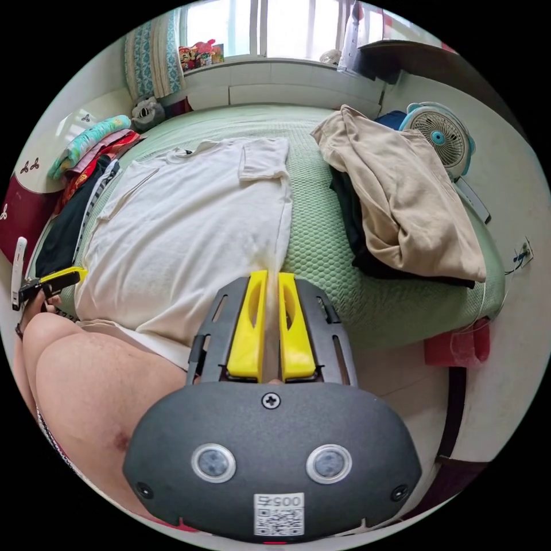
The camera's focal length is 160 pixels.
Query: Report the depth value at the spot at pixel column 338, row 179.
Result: Depth: 17.8 centimetres.
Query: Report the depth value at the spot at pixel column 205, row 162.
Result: Depth: 29.3 centimetres.
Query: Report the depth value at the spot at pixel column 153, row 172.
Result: Depth: 29.2 centimetres.
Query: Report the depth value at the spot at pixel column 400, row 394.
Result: Depth: 51.2 centimetres.
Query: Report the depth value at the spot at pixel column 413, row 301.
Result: Depth: 17.8 centimetres.
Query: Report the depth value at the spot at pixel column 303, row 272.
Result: Depth: 18.3 centimetres.
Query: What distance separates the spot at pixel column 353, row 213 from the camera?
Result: That's 15.1 centimetres.
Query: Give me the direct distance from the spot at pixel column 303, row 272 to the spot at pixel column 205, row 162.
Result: The distance is about 34.7 centimetres.
